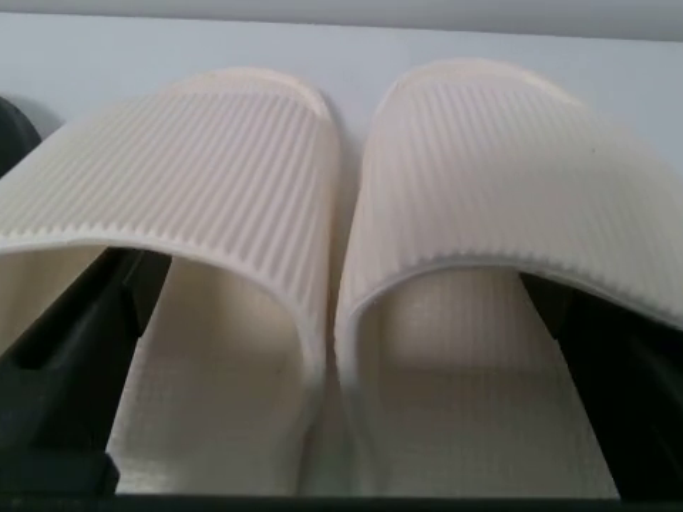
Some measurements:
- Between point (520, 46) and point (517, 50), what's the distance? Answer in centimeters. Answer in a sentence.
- Point (517, 50) lies at a distance from point (520, 46) of about 0.4 cm.
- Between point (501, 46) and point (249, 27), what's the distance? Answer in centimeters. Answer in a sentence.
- Point (249, 27) lies at a distance from point (501, 46) of about 12.7 cm.
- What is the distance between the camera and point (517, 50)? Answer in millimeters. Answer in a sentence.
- The distance between the lens and point (517, 50) is 229 mm.
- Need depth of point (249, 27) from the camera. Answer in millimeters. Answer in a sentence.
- The range from the camera to point (249, 27) is 235 mm.
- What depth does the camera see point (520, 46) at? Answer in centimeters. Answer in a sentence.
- The z-distance from the camera to point (520, 46) is 23.2 cm.
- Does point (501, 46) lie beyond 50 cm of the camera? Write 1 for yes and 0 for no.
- 0
